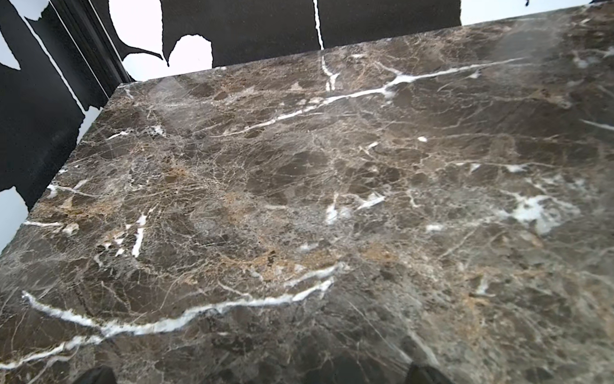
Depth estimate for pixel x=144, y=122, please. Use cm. 33.2 cm
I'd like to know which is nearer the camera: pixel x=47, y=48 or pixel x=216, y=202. pixel x=216, y=202
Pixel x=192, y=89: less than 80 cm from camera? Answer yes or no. yes
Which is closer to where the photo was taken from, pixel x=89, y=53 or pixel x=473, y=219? pixel x=473, y=219
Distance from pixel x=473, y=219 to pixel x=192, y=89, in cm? 32.3 cm
